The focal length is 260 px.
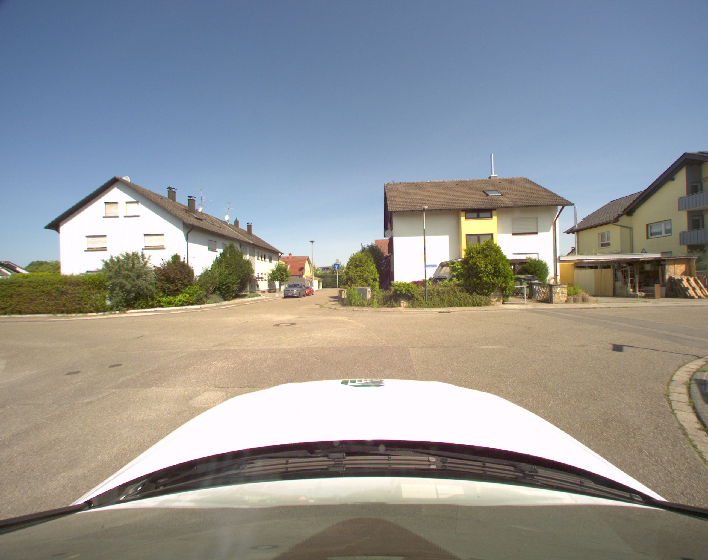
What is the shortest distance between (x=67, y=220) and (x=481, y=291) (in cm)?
3154

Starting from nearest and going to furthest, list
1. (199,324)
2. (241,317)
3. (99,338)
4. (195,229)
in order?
1. (99,338)
2. (199,324)
3. (241,317)
4. (195,229)

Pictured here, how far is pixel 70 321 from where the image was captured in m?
12.9

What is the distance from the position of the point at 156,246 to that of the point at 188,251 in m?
2.30

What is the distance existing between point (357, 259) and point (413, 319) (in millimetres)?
12415

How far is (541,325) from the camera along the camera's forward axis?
7.89 meters

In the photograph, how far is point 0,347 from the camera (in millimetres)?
7257

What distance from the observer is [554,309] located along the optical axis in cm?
1181

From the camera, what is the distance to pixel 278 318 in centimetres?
1148

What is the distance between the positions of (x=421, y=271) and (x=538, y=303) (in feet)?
28.3

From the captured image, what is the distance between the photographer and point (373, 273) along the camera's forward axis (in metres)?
21.7

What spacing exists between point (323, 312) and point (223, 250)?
763 inches

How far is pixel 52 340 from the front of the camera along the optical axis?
804cm

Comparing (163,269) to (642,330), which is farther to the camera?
(163,269)

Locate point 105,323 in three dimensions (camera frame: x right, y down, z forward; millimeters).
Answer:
(-10670, 1891, 11158)

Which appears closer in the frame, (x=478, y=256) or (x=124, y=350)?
(x=124, y=350)

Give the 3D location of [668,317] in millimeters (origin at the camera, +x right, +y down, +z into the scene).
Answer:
(10342, 1270, 8851)

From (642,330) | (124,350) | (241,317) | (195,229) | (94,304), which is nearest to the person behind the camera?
(124,350)

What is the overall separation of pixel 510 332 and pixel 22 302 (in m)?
24.3

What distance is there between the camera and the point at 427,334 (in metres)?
7.11

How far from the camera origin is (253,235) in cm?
4428

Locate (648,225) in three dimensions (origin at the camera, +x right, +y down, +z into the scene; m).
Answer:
(27.13, -4.91, 24.83)

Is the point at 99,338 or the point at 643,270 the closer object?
the point at 99,338
